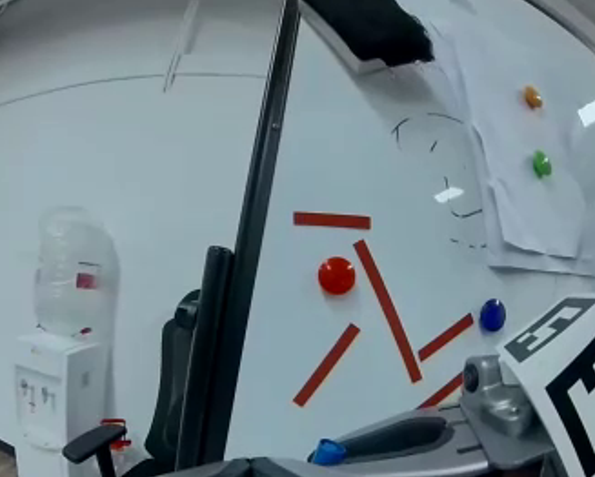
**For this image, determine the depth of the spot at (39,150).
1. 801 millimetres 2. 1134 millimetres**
2

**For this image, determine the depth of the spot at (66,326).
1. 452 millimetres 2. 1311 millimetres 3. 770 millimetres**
3

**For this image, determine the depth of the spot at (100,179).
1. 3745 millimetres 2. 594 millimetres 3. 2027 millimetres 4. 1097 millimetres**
4

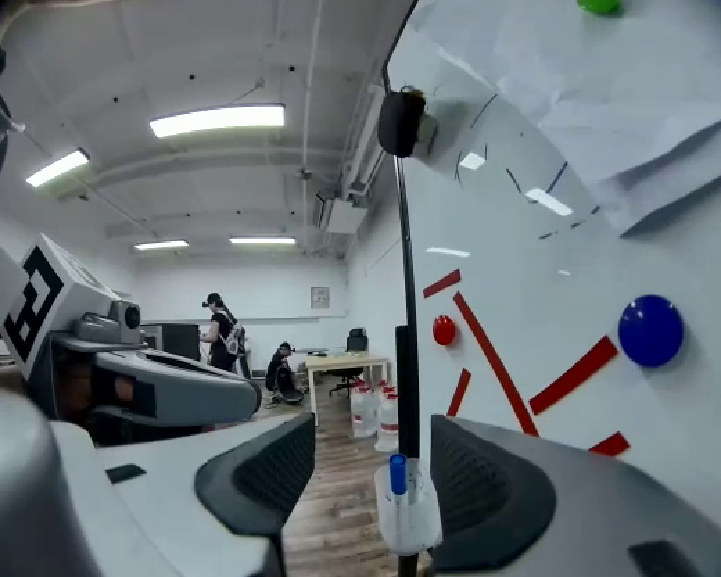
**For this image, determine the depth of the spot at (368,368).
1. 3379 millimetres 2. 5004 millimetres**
1

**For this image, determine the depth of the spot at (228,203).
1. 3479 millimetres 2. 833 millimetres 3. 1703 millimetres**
1

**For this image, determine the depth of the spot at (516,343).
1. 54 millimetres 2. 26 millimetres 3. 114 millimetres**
3

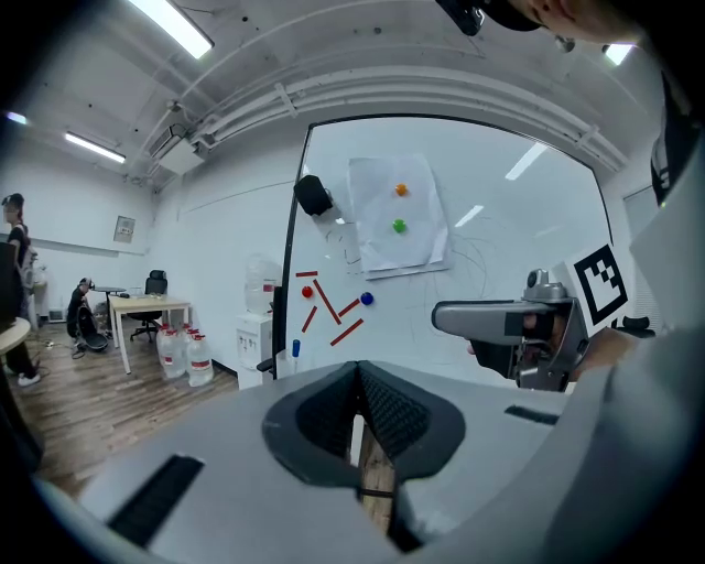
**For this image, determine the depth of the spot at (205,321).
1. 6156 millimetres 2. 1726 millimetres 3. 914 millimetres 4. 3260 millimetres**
2

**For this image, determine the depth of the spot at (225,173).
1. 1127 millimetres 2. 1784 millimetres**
2

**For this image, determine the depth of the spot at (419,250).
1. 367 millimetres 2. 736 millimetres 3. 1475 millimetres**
1

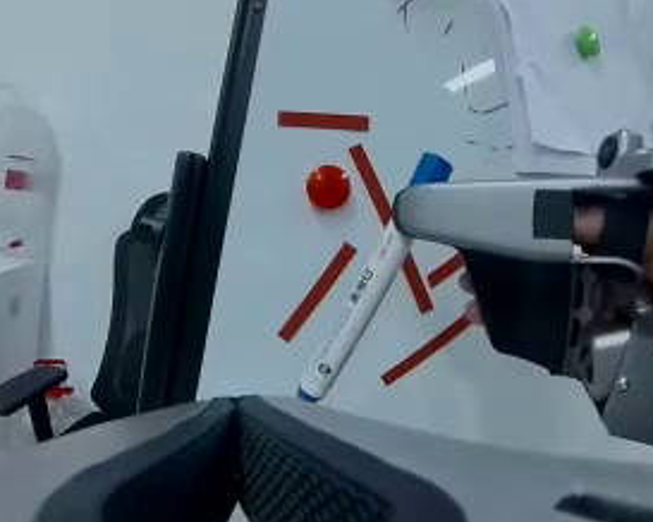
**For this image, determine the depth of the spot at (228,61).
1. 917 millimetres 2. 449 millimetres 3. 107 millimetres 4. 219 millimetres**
4

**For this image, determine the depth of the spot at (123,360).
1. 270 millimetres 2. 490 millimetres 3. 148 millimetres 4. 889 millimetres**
4

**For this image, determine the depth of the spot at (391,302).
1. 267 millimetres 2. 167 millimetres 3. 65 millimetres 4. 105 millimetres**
1

